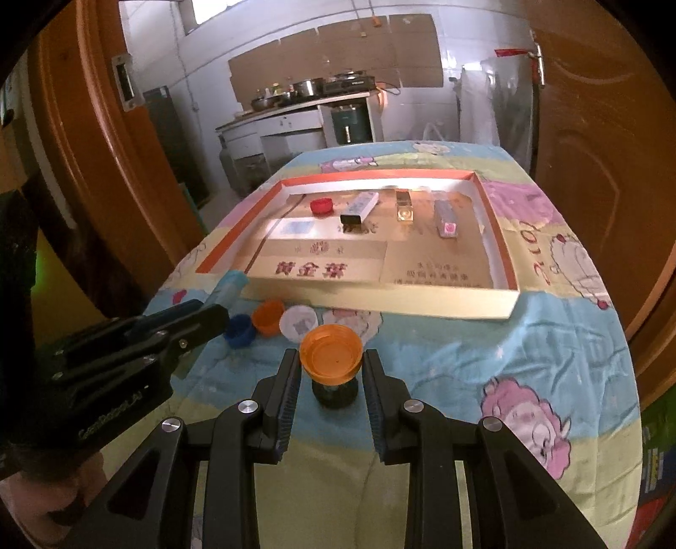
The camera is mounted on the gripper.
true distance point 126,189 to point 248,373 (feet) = 1
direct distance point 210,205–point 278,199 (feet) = 8
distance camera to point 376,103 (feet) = 5
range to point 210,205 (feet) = 8
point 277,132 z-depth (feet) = 5
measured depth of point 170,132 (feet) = 6
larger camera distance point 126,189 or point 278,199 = point 278,199
